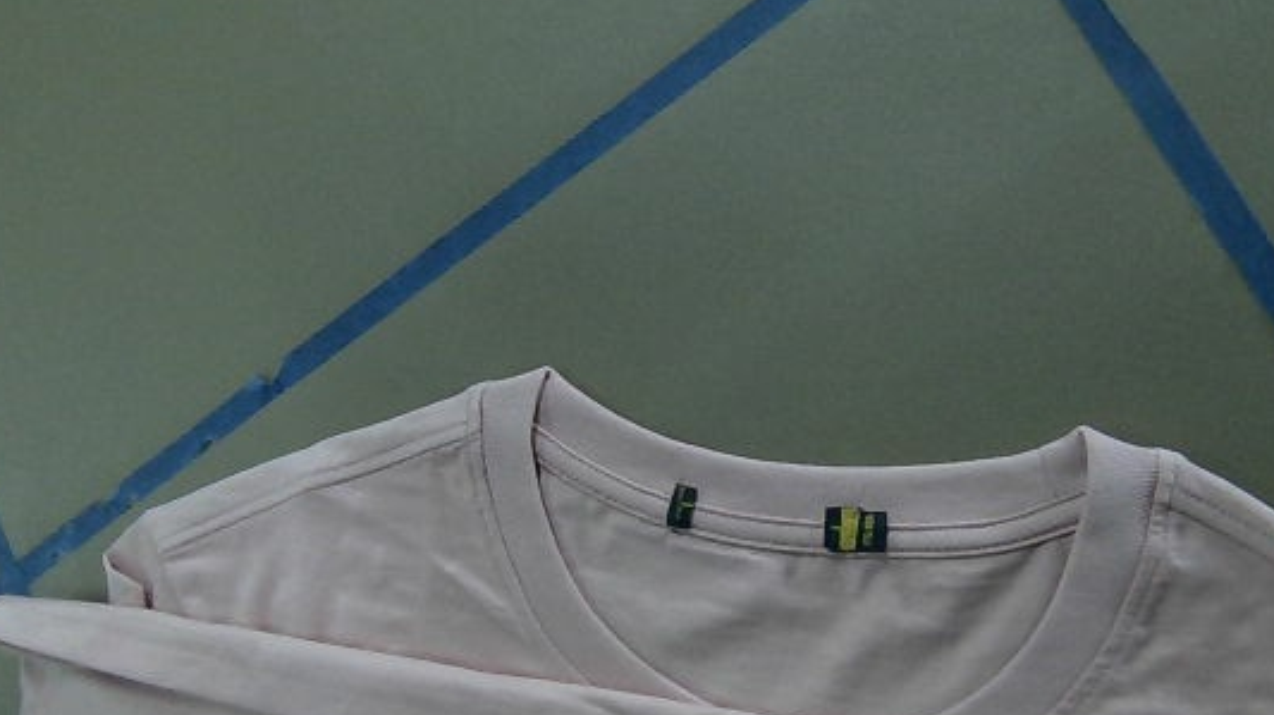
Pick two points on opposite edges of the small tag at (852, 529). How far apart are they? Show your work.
Physical size ≈ 1.6 cm
Opposite edges: (825, 529), (885, 529)
Size in pixels = 885 - 825 = 60 px
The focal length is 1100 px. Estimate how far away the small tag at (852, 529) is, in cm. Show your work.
Depth = focal length × physical size / size in pixels = 1100 × 1.6 / 60 = 29.3 cm
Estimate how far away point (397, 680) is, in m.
0.341
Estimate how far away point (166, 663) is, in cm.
36.6
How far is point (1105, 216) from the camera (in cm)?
28.3
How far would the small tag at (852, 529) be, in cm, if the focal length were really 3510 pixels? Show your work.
Depth = focal length × physical size / size in pixels = 3510 × 1.6 / 60 = 93.6 cm
